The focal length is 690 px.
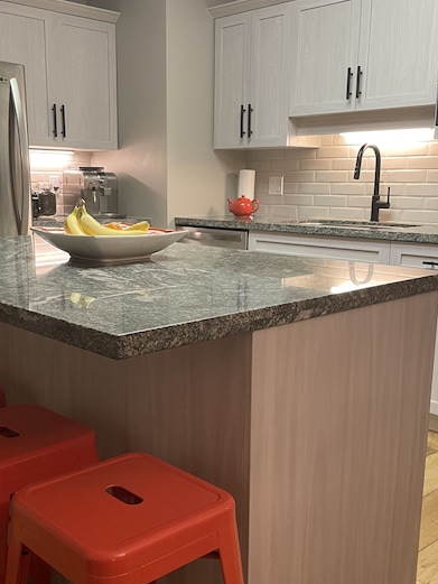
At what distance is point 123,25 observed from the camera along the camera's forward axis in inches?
181

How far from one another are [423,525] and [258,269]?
1230 millimetres

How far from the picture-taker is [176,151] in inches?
177

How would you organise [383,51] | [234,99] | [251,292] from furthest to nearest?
[234,99], [383,51], [251,292]

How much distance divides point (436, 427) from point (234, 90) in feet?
8.06

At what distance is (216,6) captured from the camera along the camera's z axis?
4535 millimetres

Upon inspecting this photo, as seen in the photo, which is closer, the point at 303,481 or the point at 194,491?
the point at 194,491

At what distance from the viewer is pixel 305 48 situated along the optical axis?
4095 mm

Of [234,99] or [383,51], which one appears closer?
[383,51]

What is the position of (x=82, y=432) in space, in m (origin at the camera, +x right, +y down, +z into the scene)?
(-0.29, 0.30, 1.46)

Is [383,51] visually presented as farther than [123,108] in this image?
No

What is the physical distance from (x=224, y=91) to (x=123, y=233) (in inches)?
117

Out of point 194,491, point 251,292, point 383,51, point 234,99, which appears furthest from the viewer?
point 234,99

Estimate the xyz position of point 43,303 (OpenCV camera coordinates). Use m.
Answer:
(-0.32, 0.02, 1.27)

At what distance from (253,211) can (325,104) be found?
0.81 meters

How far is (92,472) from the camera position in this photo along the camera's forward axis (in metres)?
1.26

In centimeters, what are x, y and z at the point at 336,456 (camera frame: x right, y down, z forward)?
(26, 37, 153)

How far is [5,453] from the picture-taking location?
4.35 feet

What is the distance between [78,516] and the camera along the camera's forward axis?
1093 mm

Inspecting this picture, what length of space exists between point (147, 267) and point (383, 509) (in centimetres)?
85

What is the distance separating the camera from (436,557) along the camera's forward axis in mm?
2175

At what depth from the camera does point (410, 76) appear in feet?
12.0

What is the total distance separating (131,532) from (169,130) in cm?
367
